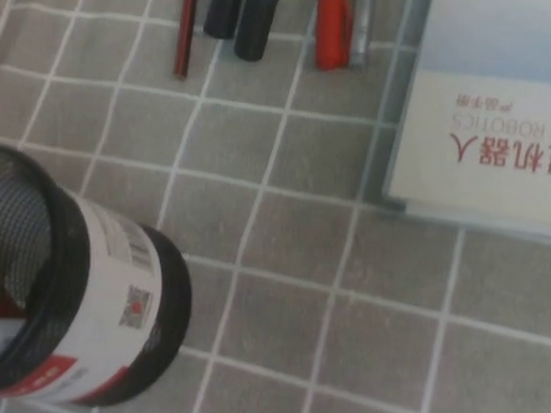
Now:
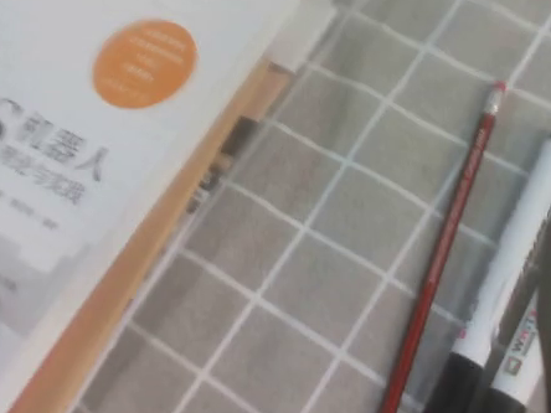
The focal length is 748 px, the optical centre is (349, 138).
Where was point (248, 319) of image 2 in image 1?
[73, 30]
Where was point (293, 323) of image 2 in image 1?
[105, 16]
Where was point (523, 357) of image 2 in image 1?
out of view
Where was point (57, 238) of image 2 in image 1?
out of view
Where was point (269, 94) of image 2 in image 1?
out of view
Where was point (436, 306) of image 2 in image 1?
out of view
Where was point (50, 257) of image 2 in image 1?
out of view
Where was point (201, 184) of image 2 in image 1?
out of view
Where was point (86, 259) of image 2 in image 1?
out of view
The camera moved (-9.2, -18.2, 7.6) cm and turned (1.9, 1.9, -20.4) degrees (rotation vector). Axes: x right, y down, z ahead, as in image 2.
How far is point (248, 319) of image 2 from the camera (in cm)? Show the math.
Same point in image 1: (73, 30)
Lens distortion: small
Without the rotation = (73, 30) rotated by (-1.9, -1.9, 20.4) degrees = (98, -41)
Parallax in y = -41 - 319 = -360 px
Pixels from centre = -41 - 138 = -179 px
Depth = (focal length * move down - pixels from centre * move ahead) / parallax = (748 * (-18.2) - (-179) * 7.6) / (-360) = (-13613.6 - (-1360.4)) / (-360) = -12253.2 / (-360) = 34.0 cm
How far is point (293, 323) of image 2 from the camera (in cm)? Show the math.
Same point in image 1: (105, 16)
Lens distortion: small
Without the rotation = (105, 16) rotated by (-1.9, -1.9, 20.4) degrees = (133, -42)
Parallax in y = -42 - 323 = -365 px
Pixels from centre = -42 - 138 = -180 px
Depth = (focal length * move down - pixels from centre * move ahead) / parallax = (748 * (-18.2) - (-180) * 7.6) / (-365) = (-13613.6 - (-1368)) / (-365) = -12245.6 / (-365) = 33.5 cm
